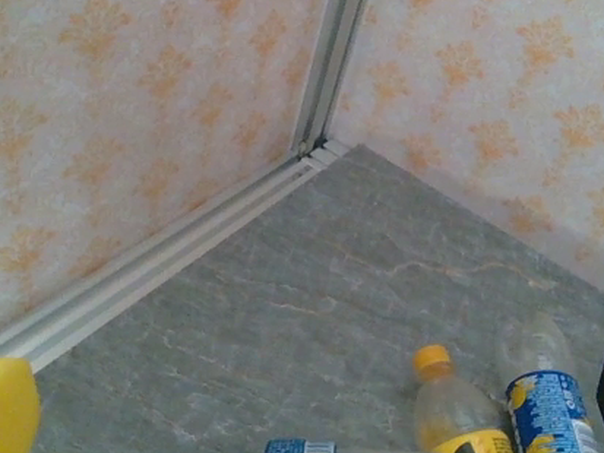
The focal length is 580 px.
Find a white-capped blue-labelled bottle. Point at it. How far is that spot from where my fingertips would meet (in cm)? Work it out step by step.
Where the fingertips would meet: at (316, 373), depth ~ 9.4 cm
White-capped blue-labelled bottle: at (555, 437), depth ~ 41.9 cm
Forward = object depth - fingertip depth = 41.9 - 9.4 = 32.5 cm
Right of the fingertips ~ 18.0 cm
Down from the fingertips ~ 16.9 cm
Distance = sqrt(forward**2 + right**2 + down**2) = sqrt(32.5**2 + 18.0**2 + 16.9**2) = 40.8 cm
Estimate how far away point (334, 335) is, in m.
0.514
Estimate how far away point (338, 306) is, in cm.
54.0
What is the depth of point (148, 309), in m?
0.493
